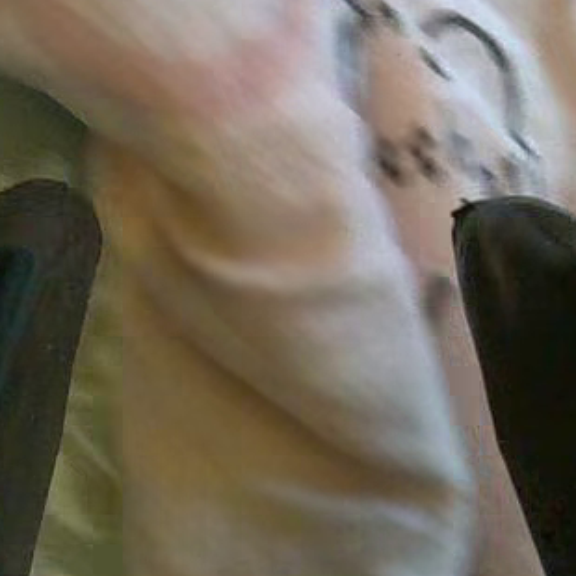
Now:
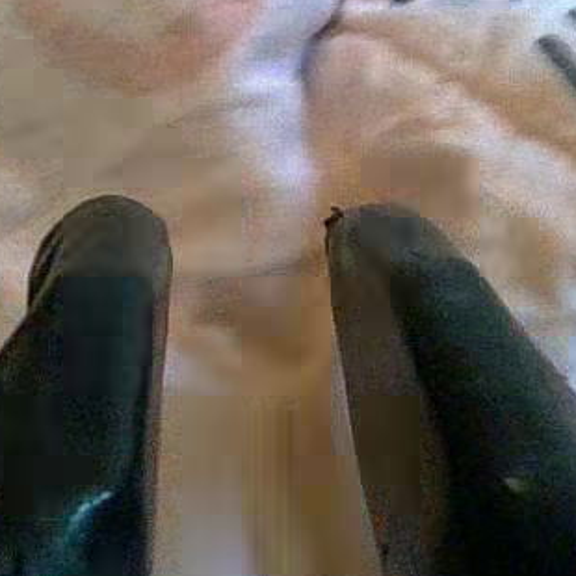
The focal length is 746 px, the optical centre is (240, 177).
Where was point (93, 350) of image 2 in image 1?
on the gripper
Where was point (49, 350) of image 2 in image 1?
on the gripper
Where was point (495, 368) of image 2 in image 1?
on the gripper
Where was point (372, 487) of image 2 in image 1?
on the gripper
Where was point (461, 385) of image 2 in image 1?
on the gripper
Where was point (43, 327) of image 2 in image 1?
on the gripper
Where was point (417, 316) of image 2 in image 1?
on the gripper
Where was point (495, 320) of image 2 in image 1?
on the gripper
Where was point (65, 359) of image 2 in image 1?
on the gripper
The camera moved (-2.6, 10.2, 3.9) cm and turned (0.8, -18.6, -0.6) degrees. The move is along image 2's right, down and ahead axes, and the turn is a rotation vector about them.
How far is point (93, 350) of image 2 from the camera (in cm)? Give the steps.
In image 1: it moves with the camera, so can't triangulate
Estimated depth ≈ 6.4 cm
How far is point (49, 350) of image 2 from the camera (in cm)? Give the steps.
In image 1: it moves with the camera, so can't triangulate
Estimated depth ≈ 6.3 cm
